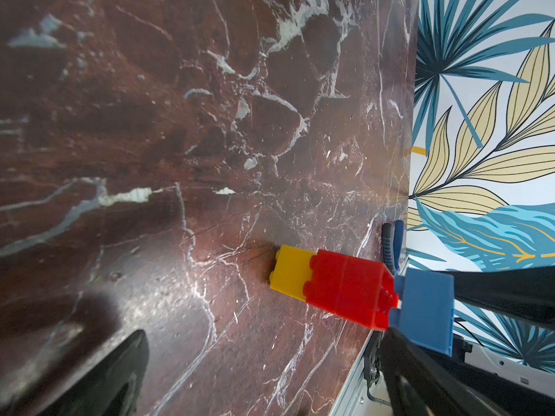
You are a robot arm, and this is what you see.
Does the extended centerline of the gripper come within 36 mm of the blue block seen at (425, 290)?
(1) Yes (2) No
2

How far ahead along the tool axis is the blue block seen at (425, 290) from the TCP?
(1) 20 mm (2) 183 mm (3) 42 mm (4) 88 mm
1

